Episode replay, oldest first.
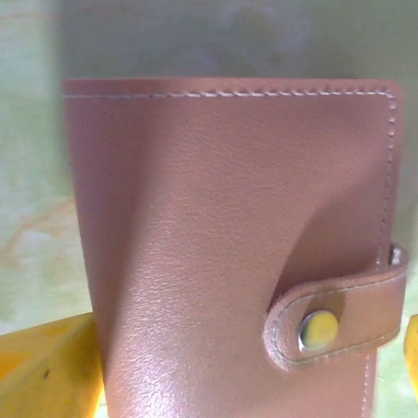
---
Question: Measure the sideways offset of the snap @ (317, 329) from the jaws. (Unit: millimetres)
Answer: right by 14 millimeters

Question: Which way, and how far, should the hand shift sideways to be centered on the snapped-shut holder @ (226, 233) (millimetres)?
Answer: left by 6 millimeters

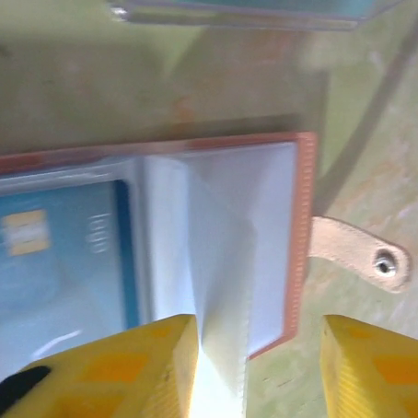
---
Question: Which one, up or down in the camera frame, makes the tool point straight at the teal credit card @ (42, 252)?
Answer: up

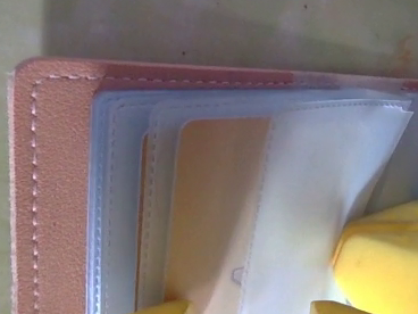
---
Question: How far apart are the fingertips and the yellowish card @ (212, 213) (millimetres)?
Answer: 20 millimeters

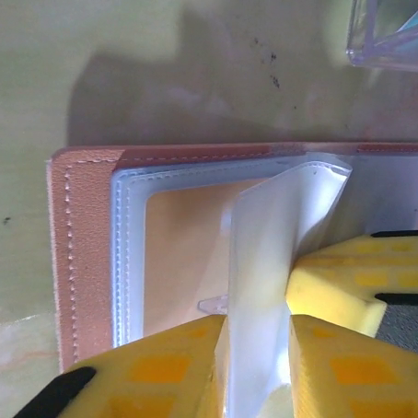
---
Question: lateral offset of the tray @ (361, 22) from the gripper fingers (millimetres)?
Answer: right by 33 millimeters

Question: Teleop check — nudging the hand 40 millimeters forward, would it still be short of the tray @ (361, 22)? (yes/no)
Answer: yes

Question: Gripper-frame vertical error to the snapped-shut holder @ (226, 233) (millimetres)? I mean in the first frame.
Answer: up by 31 millimeters

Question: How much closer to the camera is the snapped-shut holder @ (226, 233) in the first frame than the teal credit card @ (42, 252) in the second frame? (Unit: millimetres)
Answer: 21 millimeters

